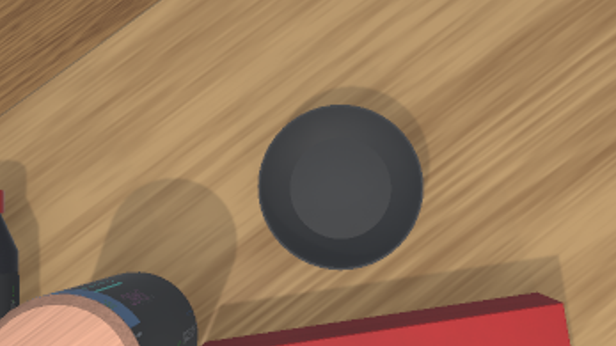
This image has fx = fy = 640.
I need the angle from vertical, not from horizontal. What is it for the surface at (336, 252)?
39 degrees

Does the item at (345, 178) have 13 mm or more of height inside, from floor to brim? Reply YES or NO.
YES

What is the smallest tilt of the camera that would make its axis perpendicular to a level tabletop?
4 degrees

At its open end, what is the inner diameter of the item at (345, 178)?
90 mm

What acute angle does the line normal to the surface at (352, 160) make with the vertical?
0 degrees

